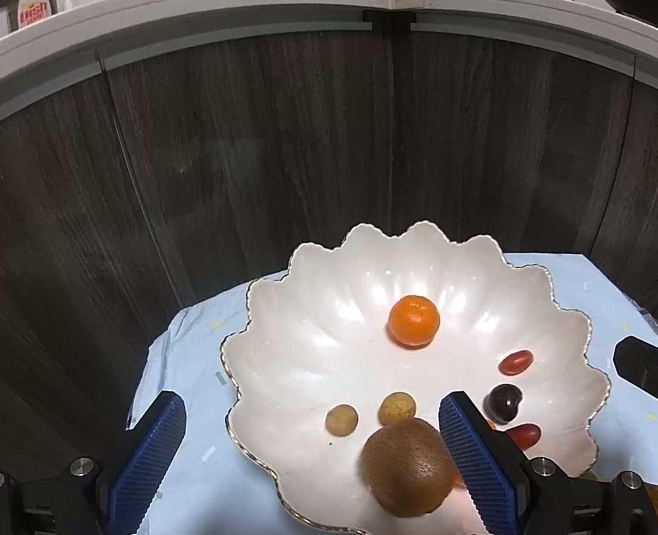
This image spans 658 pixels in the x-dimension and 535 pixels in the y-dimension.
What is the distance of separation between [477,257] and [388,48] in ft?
1.315

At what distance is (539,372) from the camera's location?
0.247 meters

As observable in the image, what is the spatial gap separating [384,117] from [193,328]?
459 millimetres

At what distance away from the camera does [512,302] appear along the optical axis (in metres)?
0.290

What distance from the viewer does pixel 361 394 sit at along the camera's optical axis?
264mm

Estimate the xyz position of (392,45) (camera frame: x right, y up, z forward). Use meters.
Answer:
(0.109, 0.373, 0.495)

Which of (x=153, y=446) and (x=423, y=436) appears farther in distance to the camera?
(x=423, y=436)

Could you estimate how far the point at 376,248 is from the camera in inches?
13.00

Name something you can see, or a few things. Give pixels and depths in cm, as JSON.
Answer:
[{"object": "white scalloped bowl", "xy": [317, 345], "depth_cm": 29.2}, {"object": "orange mandarin", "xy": [413, 320], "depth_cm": 28.0}, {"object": "dark plum", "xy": [505, 402], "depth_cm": 22.3}, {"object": "brown kiwi", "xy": [409, 468], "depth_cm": 16.4}]

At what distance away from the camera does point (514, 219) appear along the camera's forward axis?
1.626 feet

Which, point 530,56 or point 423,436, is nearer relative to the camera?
point 423,436

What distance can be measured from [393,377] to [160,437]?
0.729 ft

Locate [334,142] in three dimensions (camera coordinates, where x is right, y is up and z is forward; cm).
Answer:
(0.9, 18.9, 50.7)

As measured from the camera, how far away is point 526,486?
0.194 feet

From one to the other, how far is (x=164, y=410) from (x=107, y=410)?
43.2 centimetres

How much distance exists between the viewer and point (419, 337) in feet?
0.925

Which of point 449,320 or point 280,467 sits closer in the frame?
point 280,467

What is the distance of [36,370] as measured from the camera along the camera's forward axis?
0.970 ft
